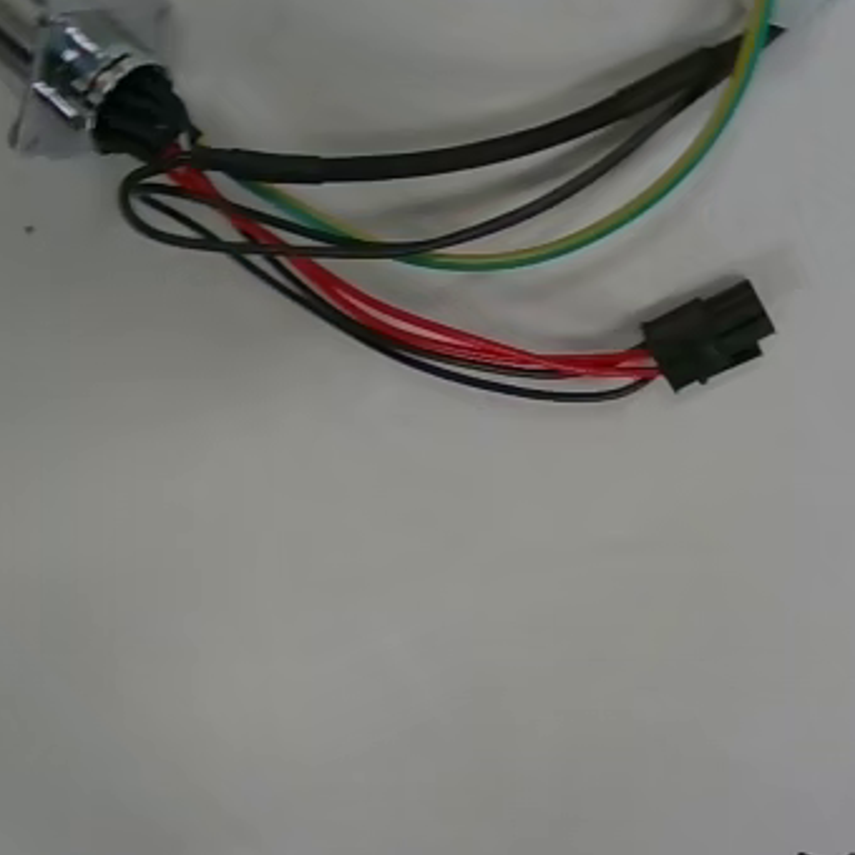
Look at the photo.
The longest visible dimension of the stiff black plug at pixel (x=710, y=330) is 2.6 centimeters.
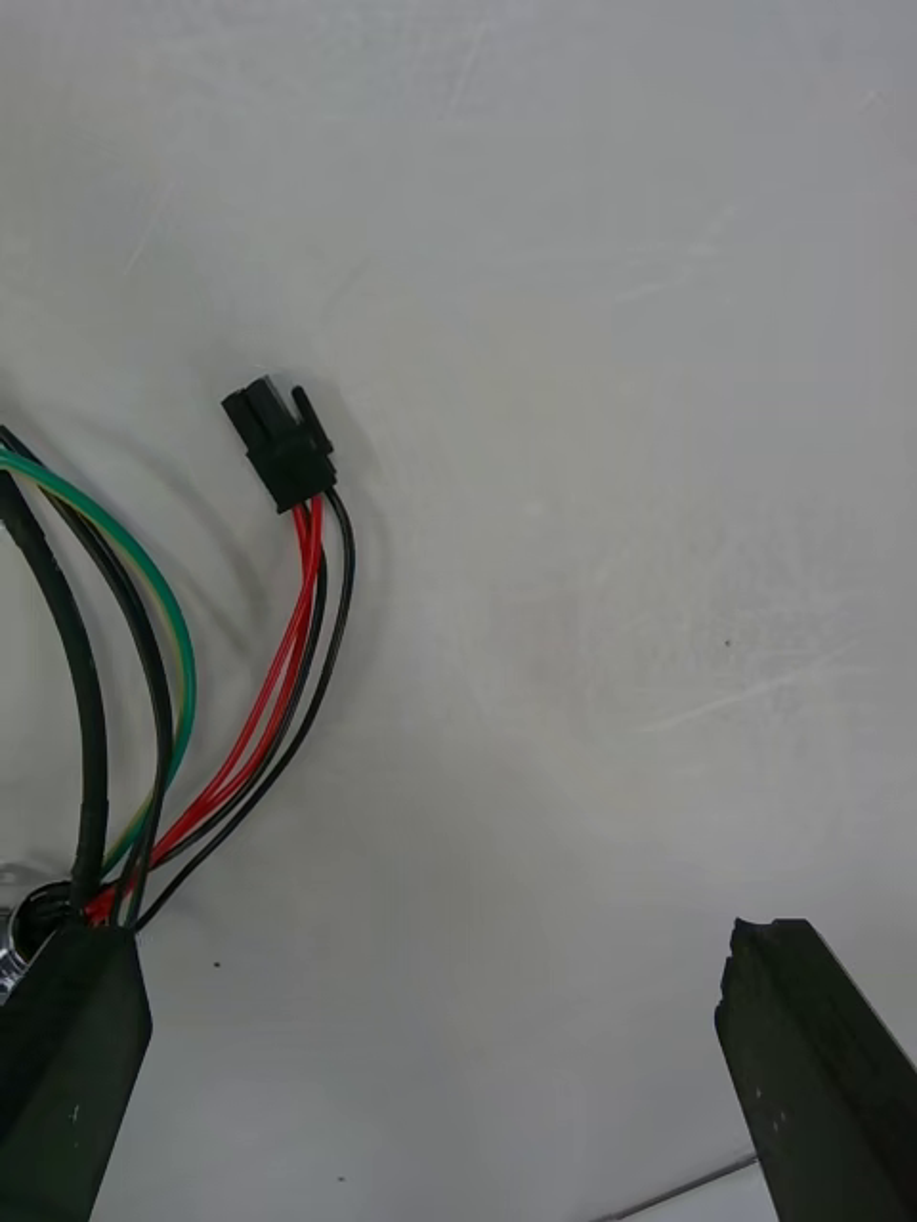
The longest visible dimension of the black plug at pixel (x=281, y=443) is 2.7 centimeters.
